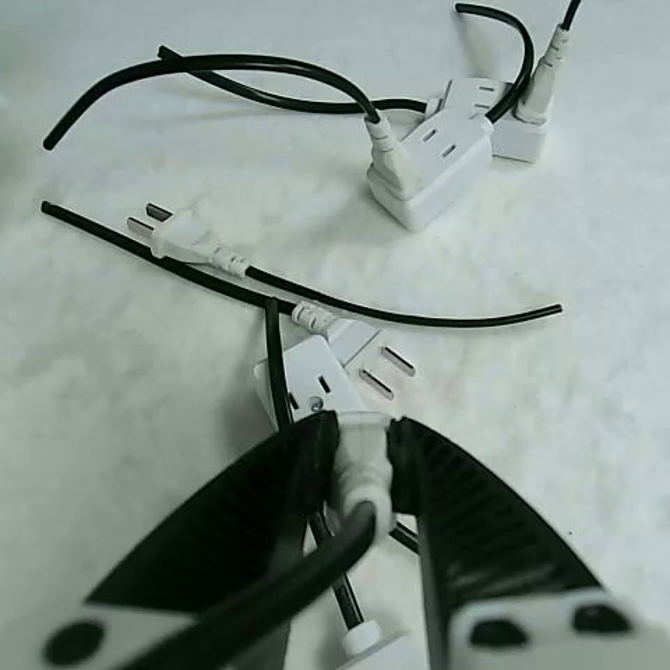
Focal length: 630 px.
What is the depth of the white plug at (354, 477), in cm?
13.0
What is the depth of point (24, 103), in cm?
30.6
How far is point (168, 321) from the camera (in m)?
0.25
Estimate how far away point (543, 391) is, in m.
0.23
